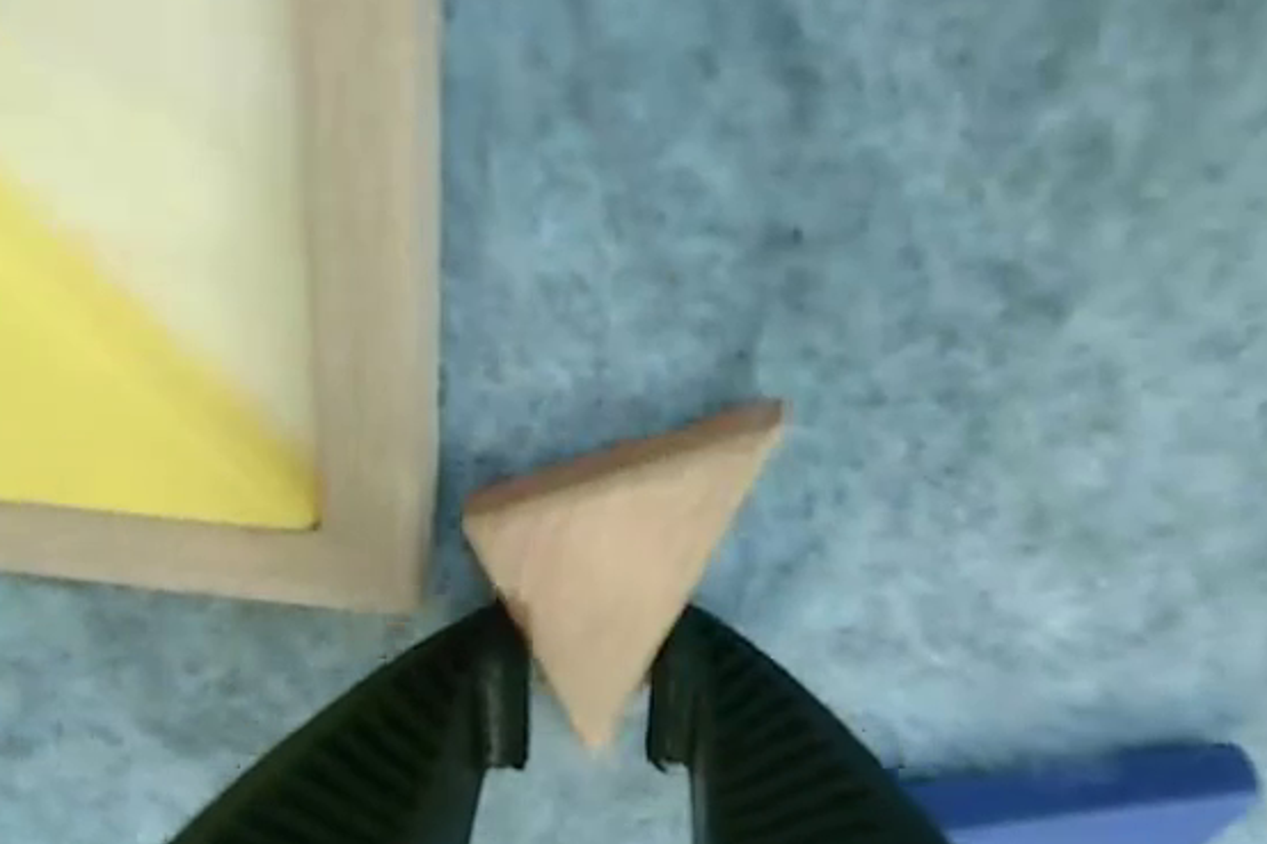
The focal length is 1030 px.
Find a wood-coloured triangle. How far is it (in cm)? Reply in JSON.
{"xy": [616, 540], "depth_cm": 10.3}
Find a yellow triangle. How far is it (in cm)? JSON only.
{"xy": [21, 373], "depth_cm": 10.7}
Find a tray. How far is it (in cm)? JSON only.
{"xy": [367, 234], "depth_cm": 9.5}
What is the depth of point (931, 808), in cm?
12.5
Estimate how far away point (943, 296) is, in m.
0.096
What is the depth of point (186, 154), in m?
0.095
